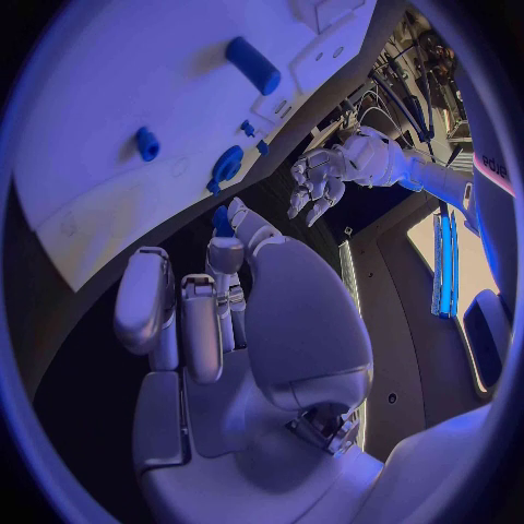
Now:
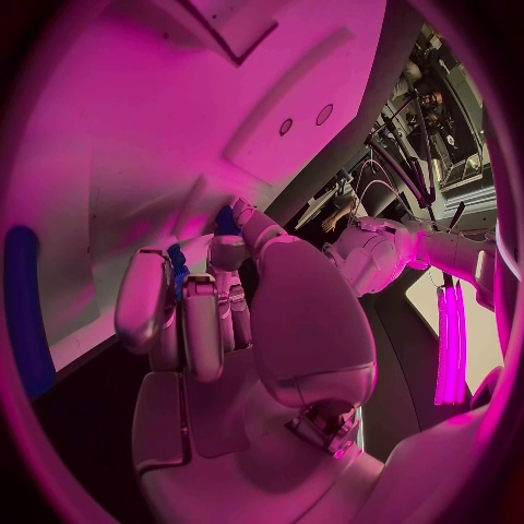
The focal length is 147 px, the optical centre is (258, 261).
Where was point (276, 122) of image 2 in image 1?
[314, 55]
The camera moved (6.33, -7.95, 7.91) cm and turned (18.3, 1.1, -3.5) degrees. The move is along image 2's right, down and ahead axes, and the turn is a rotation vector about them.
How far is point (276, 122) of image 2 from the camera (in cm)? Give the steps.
Same point in image 1: (314, 55)
Lens distortion: too large to triangulate
Estimated depth ≈ 7.9 cm
